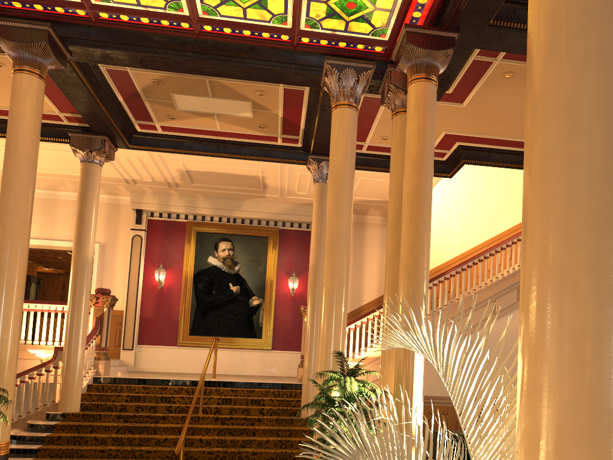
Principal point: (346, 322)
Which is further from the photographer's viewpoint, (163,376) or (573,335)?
(163,376)

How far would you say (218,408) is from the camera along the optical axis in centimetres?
965

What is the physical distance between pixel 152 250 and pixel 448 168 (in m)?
8.25

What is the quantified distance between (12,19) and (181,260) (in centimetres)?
840

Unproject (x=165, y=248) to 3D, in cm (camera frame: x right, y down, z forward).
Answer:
(-502, -203, 1427)

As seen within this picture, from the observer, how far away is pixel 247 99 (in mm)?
8486

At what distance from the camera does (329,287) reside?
262 inches

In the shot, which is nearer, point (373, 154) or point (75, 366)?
point (75, 366)

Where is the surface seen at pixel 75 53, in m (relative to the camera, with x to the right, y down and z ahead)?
(-3.62, -3.53, 6.81)

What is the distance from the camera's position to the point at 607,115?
3.52 feet

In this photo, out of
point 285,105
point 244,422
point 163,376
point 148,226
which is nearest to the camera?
point 285,105

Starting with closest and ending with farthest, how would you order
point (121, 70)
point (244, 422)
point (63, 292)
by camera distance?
point (121, 70) < point (244, 422) < point (63, 292)

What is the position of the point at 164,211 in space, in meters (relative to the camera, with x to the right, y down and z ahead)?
(-5.01, -3.03, 14.15)

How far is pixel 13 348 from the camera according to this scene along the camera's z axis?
6.16 metres

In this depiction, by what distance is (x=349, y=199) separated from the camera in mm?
6778

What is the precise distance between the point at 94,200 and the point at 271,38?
4688mm

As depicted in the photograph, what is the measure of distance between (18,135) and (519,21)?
19.8ft

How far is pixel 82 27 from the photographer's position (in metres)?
6.61

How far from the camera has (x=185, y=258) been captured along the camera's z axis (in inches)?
563

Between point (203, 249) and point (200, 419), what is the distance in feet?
21.3

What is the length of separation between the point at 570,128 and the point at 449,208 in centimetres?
1517

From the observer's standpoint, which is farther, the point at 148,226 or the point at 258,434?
the point at 148,226

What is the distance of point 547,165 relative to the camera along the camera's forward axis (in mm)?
1149
